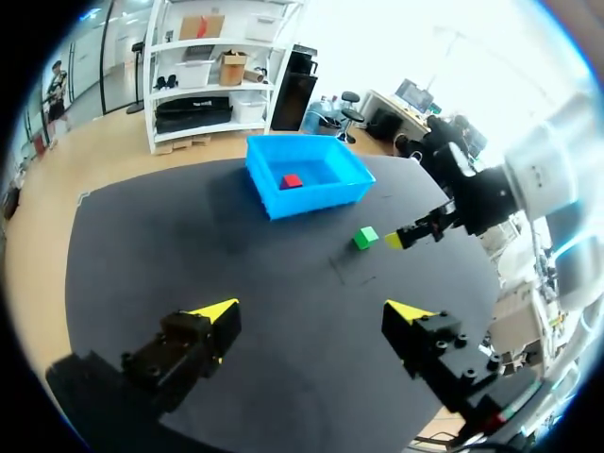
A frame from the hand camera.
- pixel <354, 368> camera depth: 23.2 centimetres
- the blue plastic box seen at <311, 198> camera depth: 34.0 centimetres
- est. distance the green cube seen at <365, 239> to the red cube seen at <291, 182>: 17.1 centimetres
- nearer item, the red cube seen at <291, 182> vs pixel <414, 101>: The red cube seen at <291, 182>
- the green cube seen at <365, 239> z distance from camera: 34.7 centimetres
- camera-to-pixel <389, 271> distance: 35.4 centimetres
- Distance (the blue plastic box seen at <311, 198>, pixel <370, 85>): 271.0 centimetres
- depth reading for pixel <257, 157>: 31.8 centimetres
